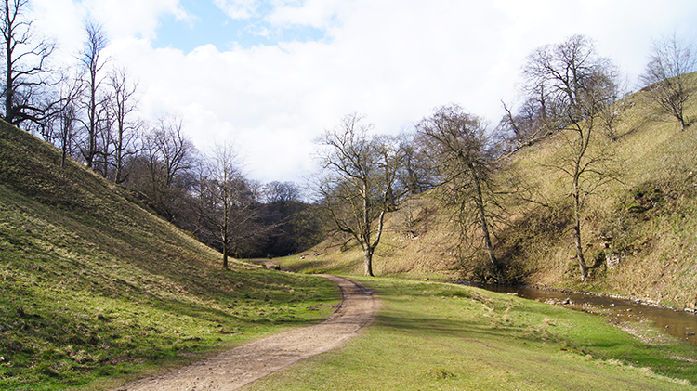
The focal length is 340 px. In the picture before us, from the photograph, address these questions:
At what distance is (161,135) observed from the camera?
4519 centimetres

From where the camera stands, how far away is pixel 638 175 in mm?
23938

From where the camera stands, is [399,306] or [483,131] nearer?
[399,306]

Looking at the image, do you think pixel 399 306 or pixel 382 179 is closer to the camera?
pixel 399 306

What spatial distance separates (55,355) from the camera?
19.9ft

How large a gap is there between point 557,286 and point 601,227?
4.96 m

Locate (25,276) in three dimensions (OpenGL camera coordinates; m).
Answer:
(-8.70, -2.18, -9.12)

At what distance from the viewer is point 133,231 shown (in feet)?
65.2

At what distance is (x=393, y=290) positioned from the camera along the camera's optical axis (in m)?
20.7

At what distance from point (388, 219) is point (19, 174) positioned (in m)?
39.2

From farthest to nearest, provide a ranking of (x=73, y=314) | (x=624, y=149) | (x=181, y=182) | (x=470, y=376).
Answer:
(x=181, y=182) > (x=624, y=149) > (x=73, y=314) > (x=470, y=376)

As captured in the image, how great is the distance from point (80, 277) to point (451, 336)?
12016mm

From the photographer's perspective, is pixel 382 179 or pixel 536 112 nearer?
pixel 382 179

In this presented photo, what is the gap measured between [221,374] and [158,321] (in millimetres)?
4745

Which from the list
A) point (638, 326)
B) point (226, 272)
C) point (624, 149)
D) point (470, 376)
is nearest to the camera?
point (470, 376)

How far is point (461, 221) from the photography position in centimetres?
2777

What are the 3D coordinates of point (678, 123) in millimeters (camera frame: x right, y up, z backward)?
(26688, 5856, -27344)

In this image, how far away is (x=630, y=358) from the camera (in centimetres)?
1023

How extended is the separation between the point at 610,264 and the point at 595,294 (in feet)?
8.06

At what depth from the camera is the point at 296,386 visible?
5.48 m

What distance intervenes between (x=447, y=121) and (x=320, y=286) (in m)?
17.4

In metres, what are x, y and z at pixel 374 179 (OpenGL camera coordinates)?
(2.46, 1.47, -31.39)

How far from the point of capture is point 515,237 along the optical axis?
29.8 metres
